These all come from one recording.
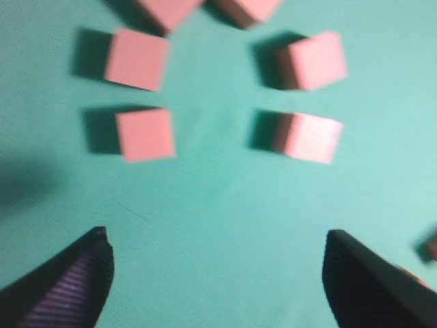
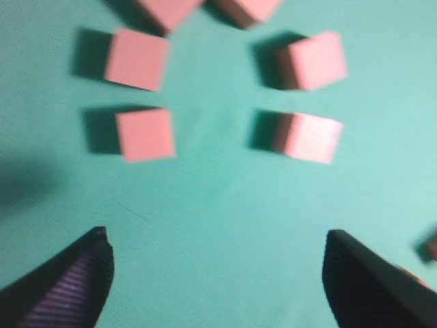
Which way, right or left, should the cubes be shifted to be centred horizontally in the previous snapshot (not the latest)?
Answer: Right
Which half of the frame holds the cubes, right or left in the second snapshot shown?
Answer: Left
